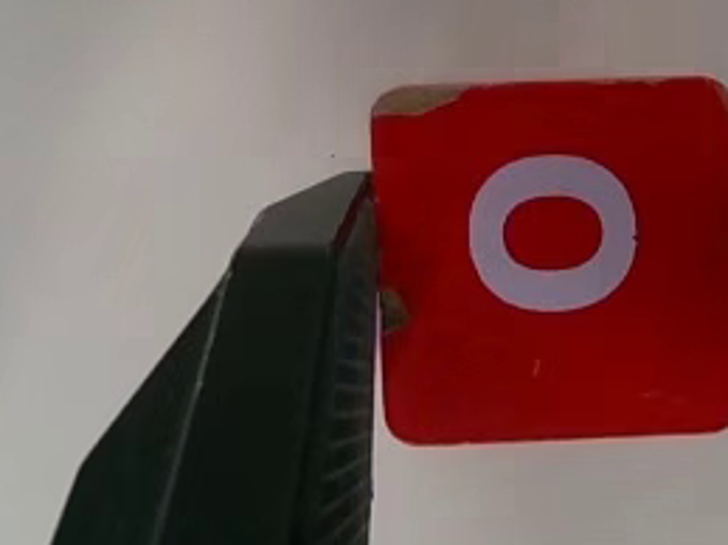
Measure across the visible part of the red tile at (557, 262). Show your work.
Physical size ≈ 3.2 cm
Edges: (549, 84), (566, 440)
Size in pixels = √((566 − 549)² + (440 − 84)²) = 356 px
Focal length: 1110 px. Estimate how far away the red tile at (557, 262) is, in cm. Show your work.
Distance from the camera = focal length × physical size / size in pixels = 1110 × 3.2 / 356 = 10.0 cm
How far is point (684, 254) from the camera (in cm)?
9.8
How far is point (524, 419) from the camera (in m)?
0.100
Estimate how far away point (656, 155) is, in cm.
9.7
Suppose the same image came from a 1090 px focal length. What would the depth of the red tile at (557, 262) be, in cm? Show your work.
Distance from the camera = focal length × physical size / size in pixels = 1090 × 3.2 / 356 = 9.8 cm
